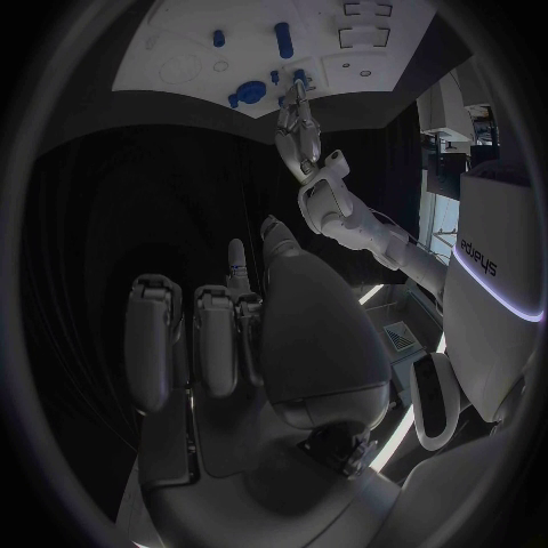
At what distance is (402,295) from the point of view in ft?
7.972

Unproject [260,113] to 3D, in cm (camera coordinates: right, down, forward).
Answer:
(-2.9, -37.3, 35.4)

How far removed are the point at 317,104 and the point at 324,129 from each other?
287 millimetres

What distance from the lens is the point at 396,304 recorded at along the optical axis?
252.2 cm

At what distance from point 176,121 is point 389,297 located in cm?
361.1

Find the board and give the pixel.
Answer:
[172, 47]

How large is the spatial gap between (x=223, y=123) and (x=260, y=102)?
0.138 meters

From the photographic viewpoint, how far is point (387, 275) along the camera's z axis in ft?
4.405

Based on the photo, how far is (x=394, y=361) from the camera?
1.862 metres

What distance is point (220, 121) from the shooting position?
1.127 ft

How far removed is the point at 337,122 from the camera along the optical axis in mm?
472

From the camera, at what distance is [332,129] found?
0.558 metres

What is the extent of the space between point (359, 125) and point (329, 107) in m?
0.250

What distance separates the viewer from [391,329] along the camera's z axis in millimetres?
2229

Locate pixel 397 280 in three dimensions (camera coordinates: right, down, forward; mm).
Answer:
(1402, 66, 1349)
